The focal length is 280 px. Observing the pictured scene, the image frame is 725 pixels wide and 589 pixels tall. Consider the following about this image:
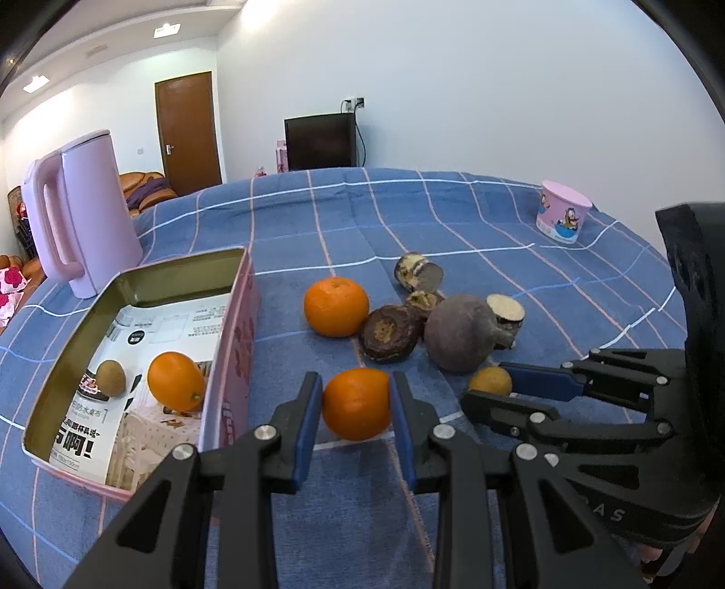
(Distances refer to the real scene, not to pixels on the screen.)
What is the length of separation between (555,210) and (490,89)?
93.1 cm

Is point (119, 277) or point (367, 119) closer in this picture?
point (119, 277)

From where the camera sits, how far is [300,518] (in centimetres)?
10.0

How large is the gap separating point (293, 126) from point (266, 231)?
5.992ft

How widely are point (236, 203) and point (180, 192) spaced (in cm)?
401.8

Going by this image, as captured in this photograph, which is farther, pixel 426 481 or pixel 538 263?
pixel 538 263

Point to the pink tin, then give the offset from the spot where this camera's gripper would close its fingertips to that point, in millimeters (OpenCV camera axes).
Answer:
(229, 345), offset (-67, -16, 7)

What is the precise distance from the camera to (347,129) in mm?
1345

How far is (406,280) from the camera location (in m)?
0.23

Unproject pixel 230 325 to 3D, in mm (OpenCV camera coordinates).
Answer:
(-71, 9, 147)

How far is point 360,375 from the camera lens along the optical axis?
119 mm

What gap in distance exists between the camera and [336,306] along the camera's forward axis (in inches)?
7.06

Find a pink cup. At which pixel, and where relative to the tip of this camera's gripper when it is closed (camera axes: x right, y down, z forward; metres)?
(562, 218), offset (0.337, -0.183, 0.207)

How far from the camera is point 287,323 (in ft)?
0.68

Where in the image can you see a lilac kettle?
(84, 231)

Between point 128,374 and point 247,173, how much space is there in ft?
11.45

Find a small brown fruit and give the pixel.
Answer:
[110, 377]

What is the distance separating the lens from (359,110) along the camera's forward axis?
1382 mm

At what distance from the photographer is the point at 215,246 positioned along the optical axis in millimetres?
323

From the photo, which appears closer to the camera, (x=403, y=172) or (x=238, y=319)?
(x=238, y=319)

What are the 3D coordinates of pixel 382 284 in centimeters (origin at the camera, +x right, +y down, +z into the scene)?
(2.5, -2.2, 24.7)
